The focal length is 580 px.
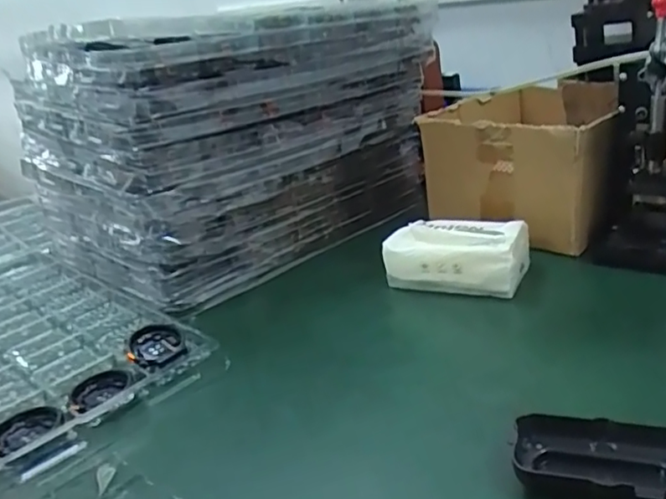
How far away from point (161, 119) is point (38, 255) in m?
0.383

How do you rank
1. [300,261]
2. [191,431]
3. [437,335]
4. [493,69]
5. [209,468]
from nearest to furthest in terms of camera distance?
[209,468]
[191,431]
[437,335]
[300,261]
[493,69]

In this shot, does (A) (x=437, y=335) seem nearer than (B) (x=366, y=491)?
No

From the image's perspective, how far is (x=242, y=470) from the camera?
41.8cm

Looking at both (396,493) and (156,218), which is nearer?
(396,493)

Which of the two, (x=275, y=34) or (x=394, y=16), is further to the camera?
(x=394, y=16)

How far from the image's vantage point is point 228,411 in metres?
0.484

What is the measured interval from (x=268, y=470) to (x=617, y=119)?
498 millimetres

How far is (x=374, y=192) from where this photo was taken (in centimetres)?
81.0

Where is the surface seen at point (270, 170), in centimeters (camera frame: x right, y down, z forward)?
(-7.1, -9.2, 68.0)

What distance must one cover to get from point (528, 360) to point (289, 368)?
206 millimetres

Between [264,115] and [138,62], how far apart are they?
5.59 inches

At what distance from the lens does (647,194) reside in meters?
0.568

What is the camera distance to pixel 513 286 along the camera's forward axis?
1.854 ft

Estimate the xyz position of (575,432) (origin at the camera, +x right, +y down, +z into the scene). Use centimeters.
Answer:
(15.7, 11.9, 36.1)

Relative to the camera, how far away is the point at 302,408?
46.5cm

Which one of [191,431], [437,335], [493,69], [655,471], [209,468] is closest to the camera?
[655,471]

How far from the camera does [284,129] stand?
2.256 feet

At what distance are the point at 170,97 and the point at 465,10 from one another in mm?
680

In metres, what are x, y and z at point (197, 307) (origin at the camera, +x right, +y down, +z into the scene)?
(-0.145, 0.063, 0.655)

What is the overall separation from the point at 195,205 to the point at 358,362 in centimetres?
25.6

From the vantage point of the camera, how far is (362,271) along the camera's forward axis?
0.688 metres

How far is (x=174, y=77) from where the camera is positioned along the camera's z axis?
1.948 feet
